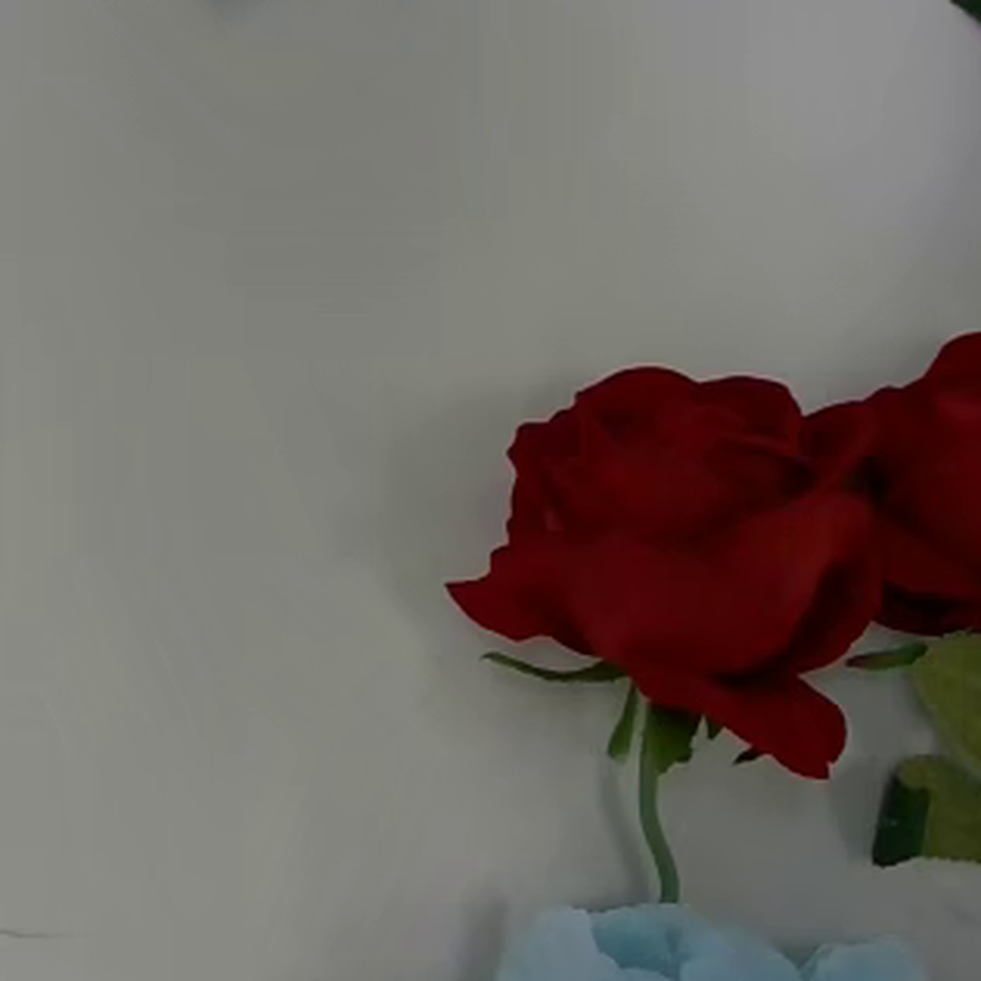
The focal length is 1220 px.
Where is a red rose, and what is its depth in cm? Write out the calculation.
Location: (718, 551)
Endpoints: (510, 457), (873, 611)
Span in the image = sqrt((873 - 510)^2 + (611 - 457)^2) = 394 px
True span ≈ 8.4 cm
Distance from the camera = focal length * true span / span in the image = 1220 * 8.4 / 394 = 26.0 cm
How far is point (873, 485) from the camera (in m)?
0.277
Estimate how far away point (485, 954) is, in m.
0.294
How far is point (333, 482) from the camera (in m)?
0.283
